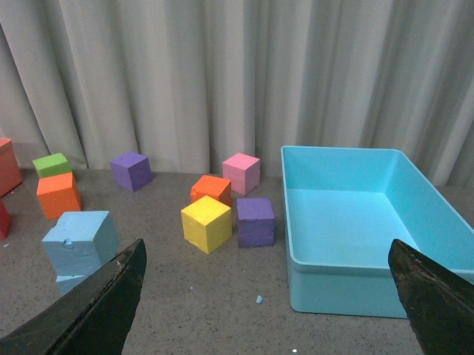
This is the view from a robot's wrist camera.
- the block seen at (206,218) lateral position vs fingertips: Left by 2.3 inches
- the block seen at (206,218) camera distance: 18.3 inches
